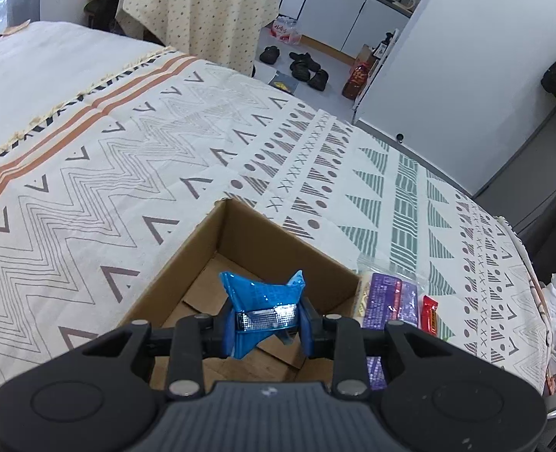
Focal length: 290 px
depth from camera for the spot at (445, 199)
Report lengths in centimetres.
57 centimeters
Give me the direct distance from the blue packet near (261, 294) to the spot at (335, 105). Report lengths in centimetres.
171 centimeters
